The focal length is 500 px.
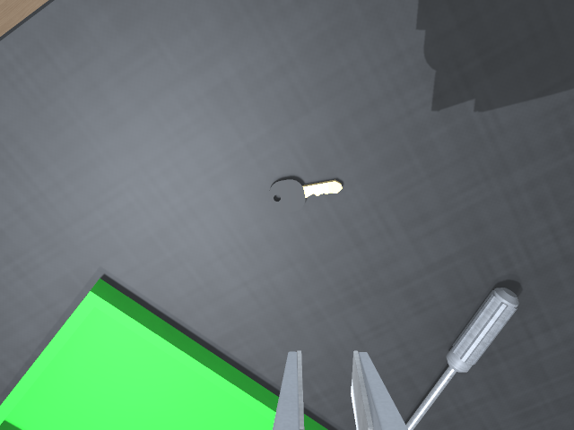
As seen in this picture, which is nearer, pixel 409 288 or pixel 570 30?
pixel 570 30

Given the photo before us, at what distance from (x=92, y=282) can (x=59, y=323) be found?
0.129 feet

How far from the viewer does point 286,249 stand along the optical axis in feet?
0.948

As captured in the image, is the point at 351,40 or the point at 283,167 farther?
the point at 283,167

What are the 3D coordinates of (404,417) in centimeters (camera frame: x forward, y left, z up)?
(33.4, -7.9, -13.5)

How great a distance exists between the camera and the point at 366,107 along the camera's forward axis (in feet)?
0.841

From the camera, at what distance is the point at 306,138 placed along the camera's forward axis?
26.3 centimetres

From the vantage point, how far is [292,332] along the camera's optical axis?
1.021 ft

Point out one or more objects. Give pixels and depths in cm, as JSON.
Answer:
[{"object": "key", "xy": [298, 193], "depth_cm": 27.2}, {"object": "screwdriver", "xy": [472, 342], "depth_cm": 29.3}]

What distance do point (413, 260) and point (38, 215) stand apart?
216mm

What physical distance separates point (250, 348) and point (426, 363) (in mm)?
111

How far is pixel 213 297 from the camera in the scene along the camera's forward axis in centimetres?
30.3

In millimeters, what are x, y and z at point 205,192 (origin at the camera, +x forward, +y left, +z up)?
(277, 45, 13)

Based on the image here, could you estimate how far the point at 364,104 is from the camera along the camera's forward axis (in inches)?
10.07

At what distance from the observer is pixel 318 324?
1.011 feet

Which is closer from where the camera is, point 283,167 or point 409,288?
point 283,167

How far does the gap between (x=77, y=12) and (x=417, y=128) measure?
0.178 m

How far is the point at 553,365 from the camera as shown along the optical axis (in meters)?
0.315
